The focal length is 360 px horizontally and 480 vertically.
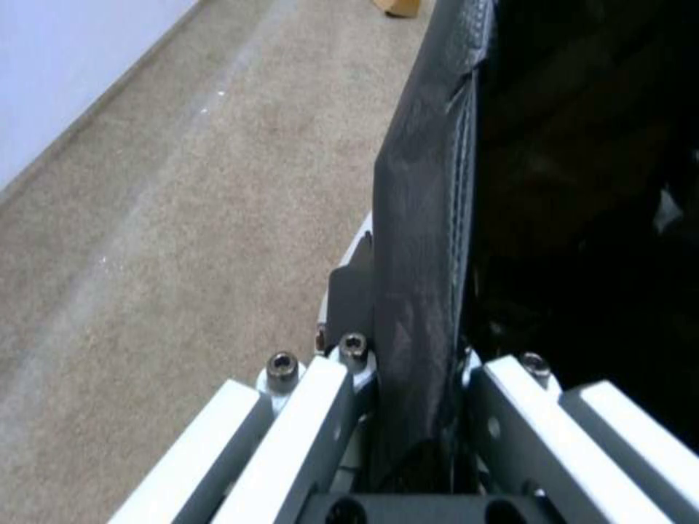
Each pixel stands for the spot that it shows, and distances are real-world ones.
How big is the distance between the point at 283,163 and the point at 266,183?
0.04m

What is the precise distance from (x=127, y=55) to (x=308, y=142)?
35.8 cm

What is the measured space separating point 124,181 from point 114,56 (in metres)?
0.22

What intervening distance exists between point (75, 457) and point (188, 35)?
2.280ft

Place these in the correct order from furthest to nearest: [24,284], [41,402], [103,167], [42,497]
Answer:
1. [103,167]
2. [24,284]
3. [41,402]
4. [42,497]

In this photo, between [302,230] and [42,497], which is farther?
[302,230]

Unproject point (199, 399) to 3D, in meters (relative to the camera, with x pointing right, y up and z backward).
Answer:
(-0.150, -0.102, -0.354)

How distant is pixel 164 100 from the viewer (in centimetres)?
63.2

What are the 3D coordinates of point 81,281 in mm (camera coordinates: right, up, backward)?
(-316, -16, -413)

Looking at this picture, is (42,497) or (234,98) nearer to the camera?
(42,497)

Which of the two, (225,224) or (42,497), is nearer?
(42,497)

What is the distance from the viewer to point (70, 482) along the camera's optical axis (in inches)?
12.01

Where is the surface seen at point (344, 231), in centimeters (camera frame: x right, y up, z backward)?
(-0.6, 3.4, -49.8)

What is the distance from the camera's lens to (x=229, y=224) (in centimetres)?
48.4

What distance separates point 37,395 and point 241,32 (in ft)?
2.23

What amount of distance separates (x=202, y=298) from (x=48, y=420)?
6.33 inches

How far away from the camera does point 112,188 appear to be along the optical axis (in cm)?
50.1

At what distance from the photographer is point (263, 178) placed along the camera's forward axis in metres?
0.54

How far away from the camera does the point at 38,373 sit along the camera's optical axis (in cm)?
35.1

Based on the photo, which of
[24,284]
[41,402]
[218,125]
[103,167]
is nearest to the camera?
[41,402]

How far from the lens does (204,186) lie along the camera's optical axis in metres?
0.52

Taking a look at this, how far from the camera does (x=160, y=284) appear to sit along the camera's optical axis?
42.2cm

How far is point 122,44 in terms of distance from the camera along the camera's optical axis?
62.3cm
